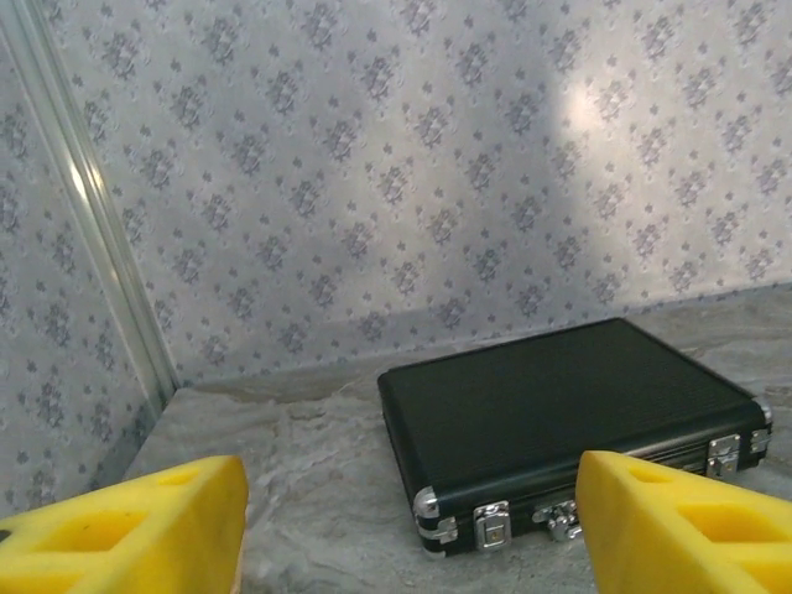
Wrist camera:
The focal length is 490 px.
The black case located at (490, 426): how far in front of the fingers, along the direction the hand points (millimeters)? Roughly is fine. Around 258 millimetres
The black case, relative to the gripper: left side or right side? Right
